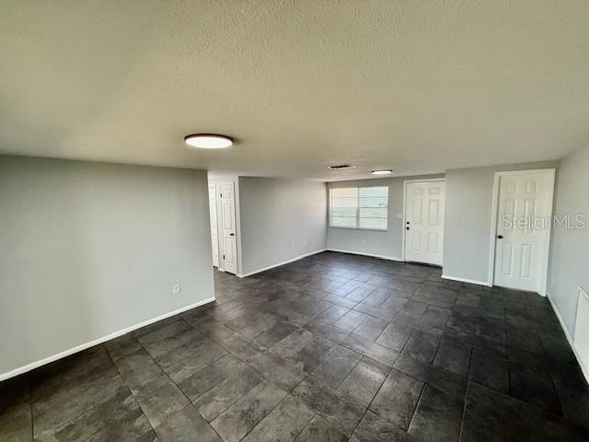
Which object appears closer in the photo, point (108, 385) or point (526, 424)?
point (526, 424)

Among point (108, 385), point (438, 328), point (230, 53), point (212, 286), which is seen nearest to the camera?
point (230, 53)

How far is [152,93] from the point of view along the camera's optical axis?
1108mm

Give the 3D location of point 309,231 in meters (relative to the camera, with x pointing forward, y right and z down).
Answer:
(6.85, 0.44, 0.31)

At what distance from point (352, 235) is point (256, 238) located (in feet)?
9.93

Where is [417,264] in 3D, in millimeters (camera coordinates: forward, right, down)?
(5750, 2980, 1060)

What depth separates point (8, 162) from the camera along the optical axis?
7.50ft

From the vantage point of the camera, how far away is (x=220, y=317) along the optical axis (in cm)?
343

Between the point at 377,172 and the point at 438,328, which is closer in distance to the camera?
the point at 438,328

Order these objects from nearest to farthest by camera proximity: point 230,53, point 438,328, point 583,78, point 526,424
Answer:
1. point 230,53
2. point 583,78
3. point 526,424
4. point 438,328

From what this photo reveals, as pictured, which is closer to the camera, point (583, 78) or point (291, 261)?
point (583, 78)

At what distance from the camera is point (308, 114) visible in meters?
1.43

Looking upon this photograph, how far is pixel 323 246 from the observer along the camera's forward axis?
747 cm

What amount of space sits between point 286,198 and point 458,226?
3717 mm

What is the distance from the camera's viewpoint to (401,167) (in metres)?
4.07

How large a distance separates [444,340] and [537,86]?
2.69 m

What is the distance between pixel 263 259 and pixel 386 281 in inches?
107

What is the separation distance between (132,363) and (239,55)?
3.08 metres

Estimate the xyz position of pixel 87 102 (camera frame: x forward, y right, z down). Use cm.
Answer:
(119, -103, -59)

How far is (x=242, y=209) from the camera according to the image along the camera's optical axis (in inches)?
198

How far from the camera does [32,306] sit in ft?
8.10

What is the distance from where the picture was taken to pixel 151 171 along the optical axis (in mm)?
3230

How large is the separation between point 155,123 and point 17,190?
2031mm
